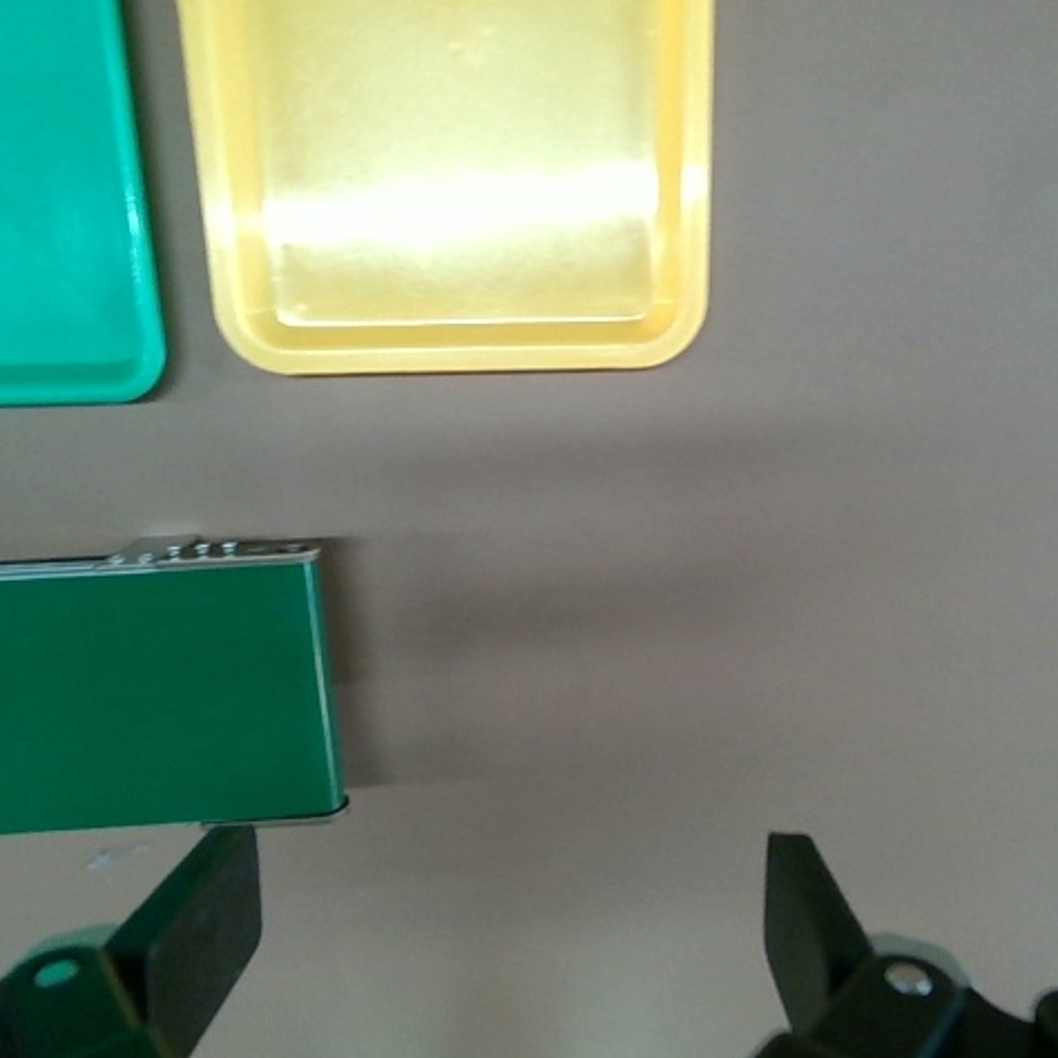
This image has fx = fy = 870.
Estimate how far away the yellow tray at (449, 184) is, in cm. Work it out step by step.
Actual size ≈ 26.5 cm
Opposite edges: (202, 187), (706, 187)
Size in pixels = 706 - 202 = 504 px
Distance from the camera = focal length · actual size / size in pixels = 870 · 26.5 / 504 = 45.7 cm
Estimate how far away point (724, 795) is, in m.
0.578
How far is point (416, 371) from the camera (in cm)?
49.2
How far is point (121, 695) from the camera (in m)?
0.466
